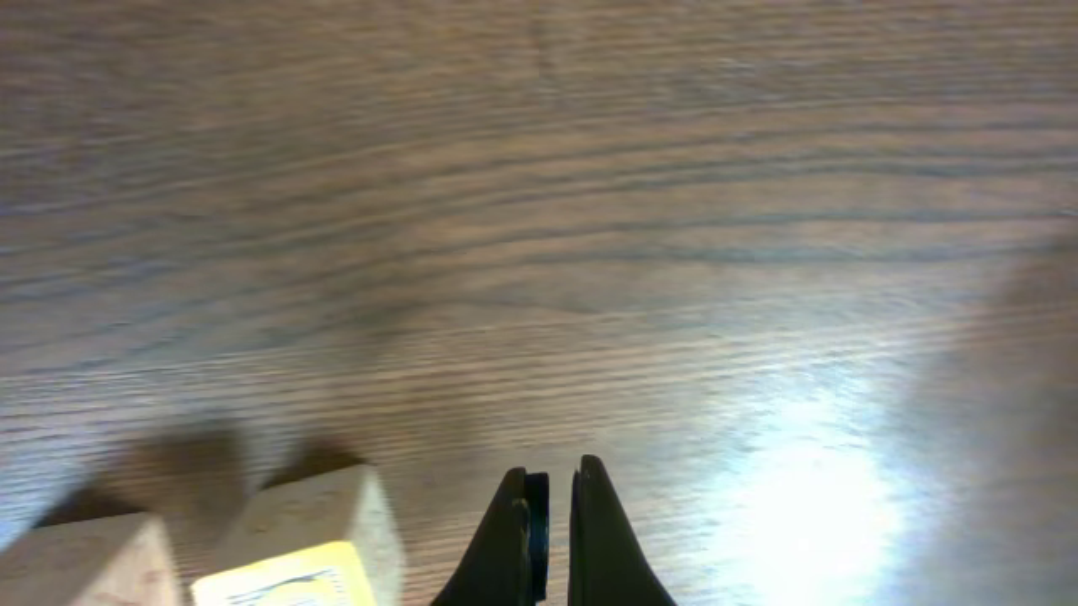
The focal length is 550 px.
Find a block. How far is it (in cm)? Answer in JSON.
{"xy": [309, 549], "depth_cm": 10.4}
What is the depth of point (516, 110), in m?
0.120
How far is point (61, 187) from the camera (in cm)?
11.1
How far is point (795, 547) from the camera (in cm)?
15.5
